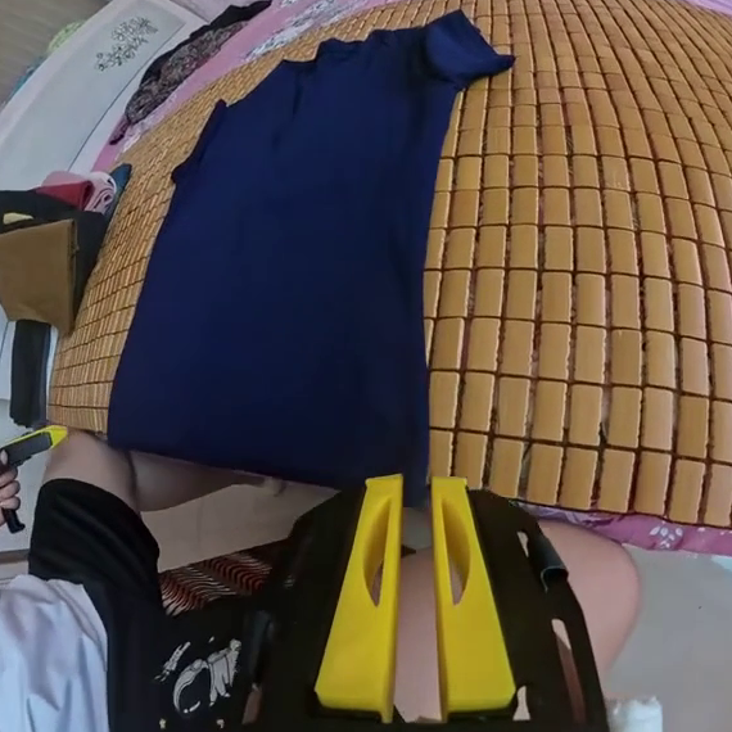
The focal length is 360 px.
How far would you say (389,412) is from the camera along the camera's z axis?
10.01 inches

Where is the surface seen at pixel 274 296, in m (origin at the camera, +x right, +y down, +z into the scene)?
(-0.085, -0.067, 0.338)

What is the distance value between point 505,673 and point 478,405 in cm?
19.1

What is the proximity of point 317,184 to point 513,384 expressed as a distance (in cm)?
28.3

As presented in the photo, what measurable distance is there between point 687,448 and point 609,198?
7.42 inches

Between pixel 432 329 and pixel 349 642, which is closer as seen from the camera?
pixel 349 642

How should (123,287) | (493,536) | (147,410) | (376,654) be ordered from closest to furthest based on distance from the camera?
(376,654)
(493,536)
(147,410)
(123,287)

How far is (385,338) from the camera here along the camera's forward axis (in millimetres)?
271

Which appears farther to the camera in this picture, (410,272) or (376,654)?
(410,272)

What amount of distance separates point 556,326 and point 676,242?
11.6 cm

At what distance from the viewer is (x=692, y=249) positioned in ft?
0.612

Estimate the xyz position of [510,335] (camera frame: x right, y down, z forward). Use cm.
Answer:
(9.4, -2.3, 22.9)

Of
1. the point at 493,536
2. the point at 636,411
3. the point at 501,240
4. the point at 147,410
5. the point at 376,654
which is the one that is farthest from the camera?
the point at 147,410

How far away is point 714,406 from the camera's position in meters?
0.154

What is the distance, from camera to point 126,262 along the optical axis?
0.571 metres

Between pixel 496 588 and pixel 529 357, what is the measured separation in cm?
18.3

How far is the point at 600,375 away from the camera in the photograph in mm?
195

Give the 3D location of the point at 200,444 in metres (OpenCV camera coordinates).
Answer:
(-0.171, 0.071, 0.347)

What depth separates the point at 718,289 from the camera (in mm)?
172

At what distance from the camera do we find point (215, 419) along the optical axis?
33.9cm

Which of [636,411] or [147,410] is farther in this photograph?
[147,410]

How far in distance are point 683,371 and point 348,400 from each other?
0.233 meters

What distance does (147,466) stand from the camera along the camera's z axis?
534mm
